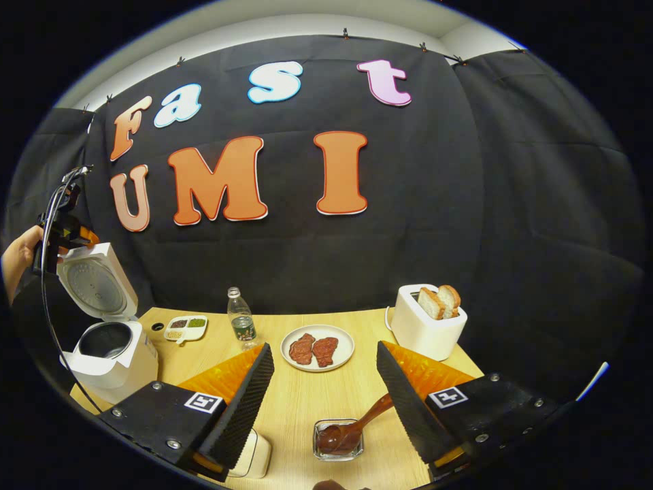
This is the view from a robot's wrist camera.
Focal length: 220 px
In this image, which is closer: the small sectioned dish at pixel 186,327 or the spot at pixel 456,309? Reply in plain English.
The closer one is the spot at pixel 456,309.
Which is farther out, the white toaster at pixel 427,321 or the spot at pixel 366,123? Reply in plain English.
The spot at pixel 366,123 is more distant.
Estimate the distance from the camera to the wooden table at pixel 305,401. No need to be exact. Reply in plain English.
The wooden table at pixel 305,401 sits about 0.34 m away.
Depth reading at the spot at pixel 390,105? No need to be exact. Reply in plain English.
0.56 m or so.
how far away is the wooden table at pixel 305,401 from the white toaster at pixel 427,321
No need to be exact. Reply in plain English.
That's roughly 0.31 m.
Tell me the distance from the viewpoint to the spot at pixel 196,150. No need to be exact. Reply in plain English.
The spot at pixel 196,150 sits about 0.56 m away.
